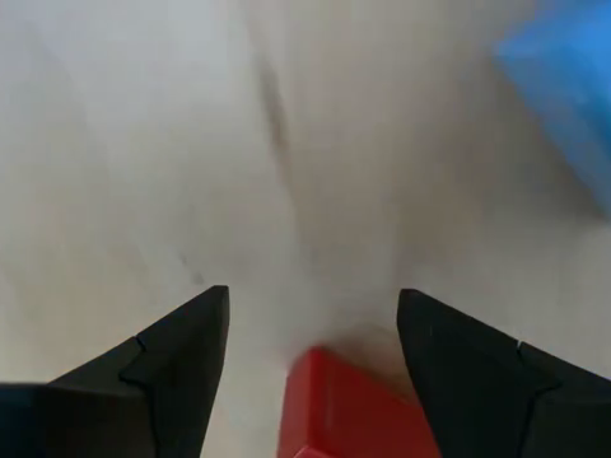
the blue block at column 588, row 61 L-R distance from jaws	0.043 metres right
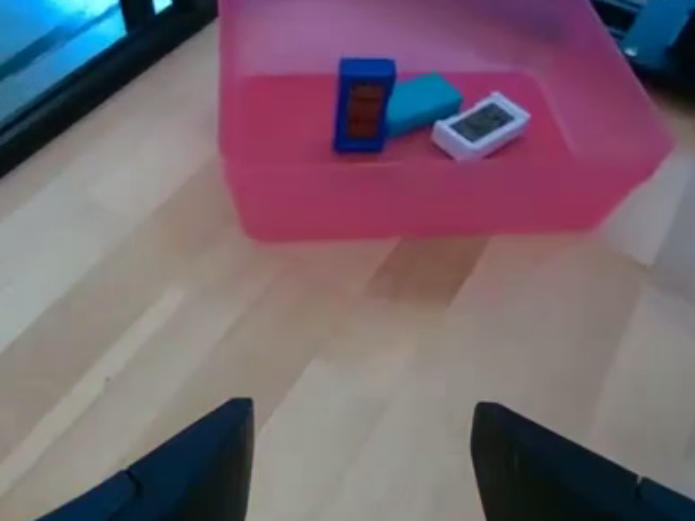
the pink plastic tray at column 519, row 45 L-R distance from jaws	0.153 metres right
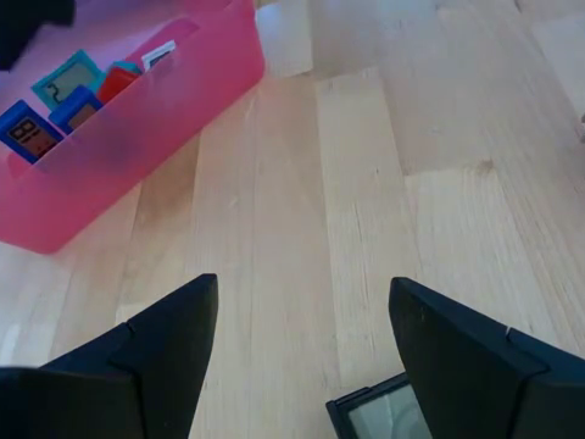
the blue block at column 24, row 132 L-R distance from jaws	0.202 metres left
